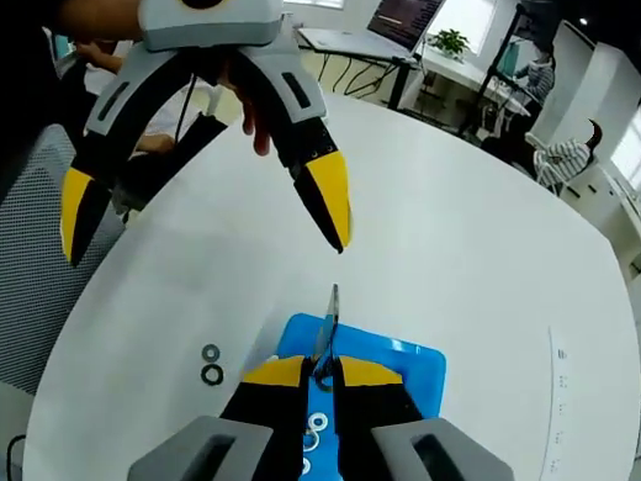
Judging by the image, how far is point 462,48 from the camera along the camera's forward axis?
6.209 feet

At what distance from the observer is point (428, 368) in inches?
6.78

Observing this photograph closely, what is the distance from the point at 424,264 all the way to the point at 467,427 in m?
0.190

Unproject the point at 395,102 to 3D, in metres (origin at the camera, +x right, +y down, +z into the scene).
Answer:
(0.250, -0.464, 0.768)

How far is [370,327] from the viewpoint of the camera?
0.755 ft

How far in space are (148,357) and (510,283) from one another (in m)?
0.433

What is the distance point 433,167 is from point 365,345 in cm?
36.0

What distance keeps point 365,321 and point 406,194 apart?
20.5cm

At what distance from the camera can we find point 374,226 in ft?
1.007

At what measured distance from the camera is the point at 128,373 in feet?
0.525

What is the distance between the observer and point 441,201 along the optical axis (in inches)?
14.26

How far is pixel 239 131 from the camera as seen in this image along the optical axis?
38.8 centimetres

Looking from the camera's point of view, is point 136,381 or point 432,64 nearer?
point 136,381

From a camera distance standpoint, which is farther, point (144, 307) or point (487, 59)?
point (487, 59)

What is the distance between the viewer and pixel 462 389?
0.199 m

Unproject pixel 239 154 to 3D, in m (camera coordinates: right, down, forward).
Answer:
(-0.117, -0.124, 0.351)
